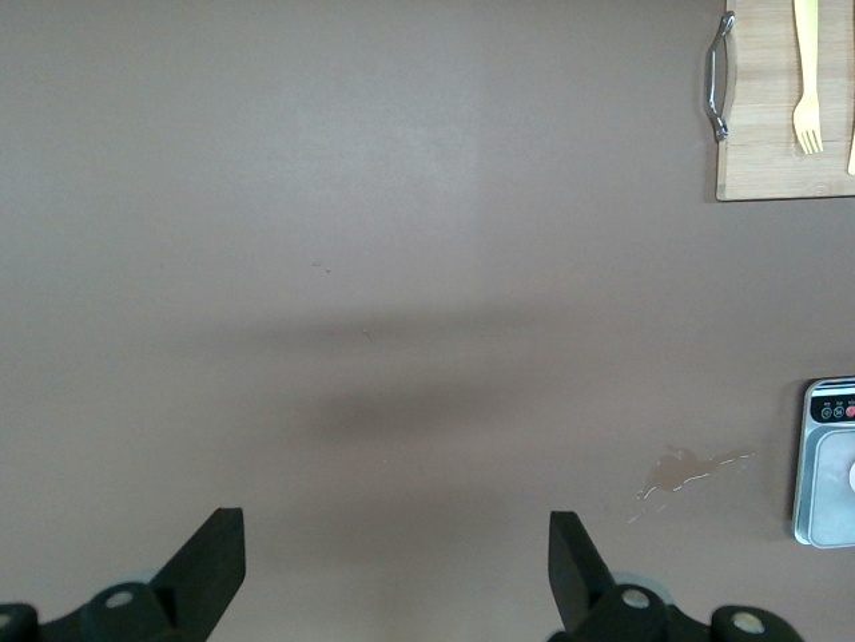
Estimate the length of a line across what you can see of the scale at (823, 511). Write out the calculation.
Physical size ≈ 19.8 cm
Edge pixels: (824, 380), (824, 547)
Size in pixels = 547 − 380 = 167 px
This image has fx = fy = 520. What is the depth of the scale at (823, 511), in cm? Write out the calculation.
Depth = focal length × physical size ÷ size in pixels = 520 × 19.8 ÷ 167 = 61.7 cm
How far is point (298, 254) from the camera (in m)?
0.519
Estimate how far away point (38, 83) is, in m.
0.471
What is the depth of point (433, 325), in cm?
54.4
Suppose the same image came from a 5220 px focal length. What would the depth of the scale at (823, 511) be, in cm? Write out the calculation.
Depth = focal length × physical size ÷ size in pixels = 5220 × 19.8 ÷ 167 = 618.9 cm
